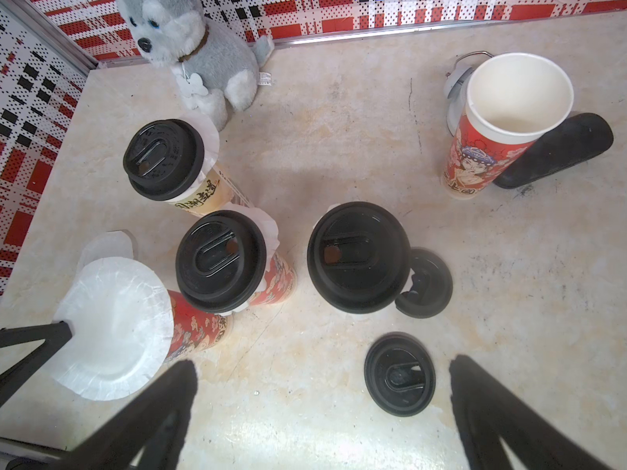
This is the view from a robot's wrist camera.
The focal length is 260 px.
(1) Need depth of the spot at pixel (448, 214) from the camera. Measure in millimeters.
Solution: 392 millimeters.
(2) What's the z-distance of the spot at pixel (430, 194) from the camera, in millimeters?
Solution: 406 millimeters.
(3) Range to the spot at pixel (24, 59), in millimeters?
Solution: 574 millimeters.
(4) I'd like the distance from the camera to the spot at pixel (25, 435). Measure in millimeters.
Solution: 428 millimeters.
(5) Need depth of the spot at pixel (598, 196) from the camera. Measure in millimeters.
Solution: 356 millimeters.
(6) The spot at pixel (625, 435) is how far from the camera, in millimeters?
Solution: 287 millimeters.
(7) Compute the norm of the vector from the spot at pixel (209, 425) to the spot at pixel (25, 435). Measure in millimeters.
Solution: 311 millimeters.
(8) How far away does the spot at pixel (209, 425) sit from the point where this was shot, in millimeters?
Solution: 378 millimeters.
